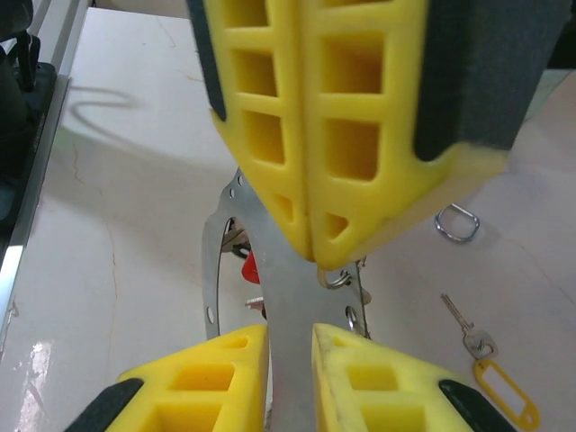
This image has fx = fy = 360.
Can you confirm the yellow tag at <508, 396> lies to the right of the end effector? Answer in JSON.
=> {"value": true}
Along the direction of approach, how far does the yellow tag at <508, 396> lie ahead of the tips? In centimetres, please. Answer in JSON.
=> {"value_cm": 8.7}
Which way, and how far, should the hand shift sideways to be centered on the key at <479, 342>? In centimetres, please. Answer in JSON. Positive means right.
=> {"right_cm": 13.8}
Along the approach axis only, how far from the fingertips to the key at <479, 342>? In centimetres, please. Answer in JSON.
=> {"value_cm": 11.9}
